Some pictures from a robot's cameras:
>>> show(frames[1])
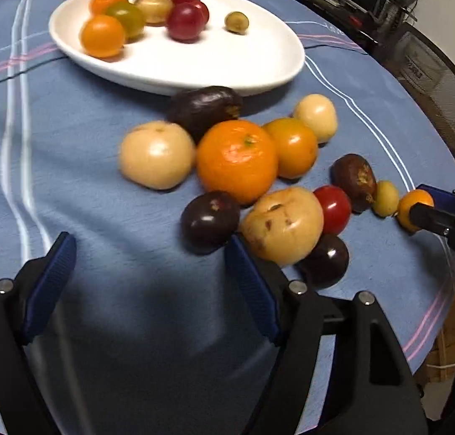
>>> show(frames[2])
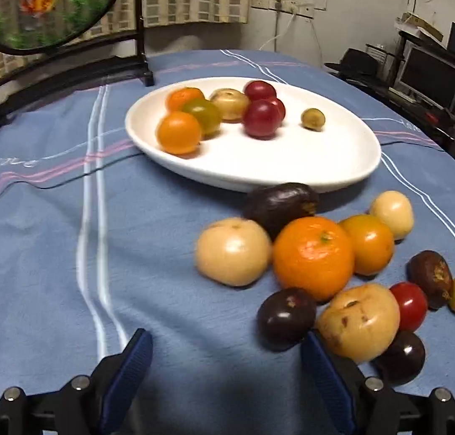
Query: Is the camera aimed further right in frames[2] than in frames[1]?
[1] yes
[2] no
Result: 2
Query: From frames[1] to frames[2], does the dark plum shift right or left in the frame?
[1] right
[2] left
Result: 1
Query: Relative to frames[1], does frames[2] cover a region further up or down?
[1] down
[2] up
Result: 2
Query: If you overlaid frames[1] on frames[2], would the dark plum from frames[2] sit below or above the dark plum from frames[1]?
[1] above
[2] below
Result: 2
